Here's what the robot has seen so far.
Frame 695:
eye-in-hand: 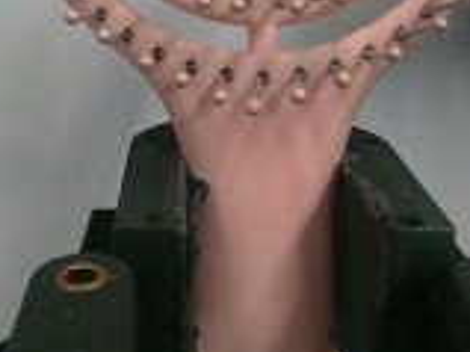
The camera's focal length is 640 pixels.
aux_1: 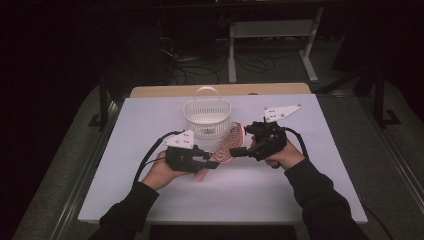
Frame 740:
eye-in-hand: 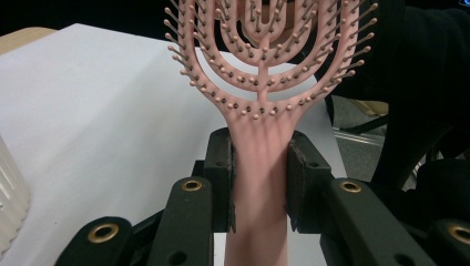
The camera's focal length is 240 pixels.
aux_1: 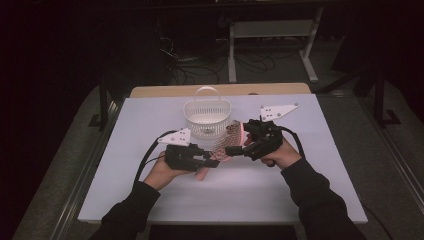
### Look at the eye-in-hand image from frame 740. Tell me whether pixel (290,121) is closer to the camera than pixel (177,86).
Yes.

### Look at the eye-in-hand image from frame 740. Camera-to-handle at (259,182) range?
8.9 centimetres.

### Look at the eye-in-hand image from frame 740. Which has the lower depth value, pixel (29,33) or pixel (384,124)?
Pixel (29,33).

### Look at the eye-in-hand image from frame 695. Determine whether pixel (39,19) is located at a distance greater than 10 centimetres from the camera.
Yes.

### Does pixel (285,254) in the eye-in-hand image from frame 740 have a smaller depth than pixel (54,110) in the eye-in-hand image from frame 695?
Yes.

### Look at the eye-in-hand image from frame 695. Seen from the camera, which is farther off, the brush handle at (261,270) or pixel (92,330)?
The brush handle at (261,270).

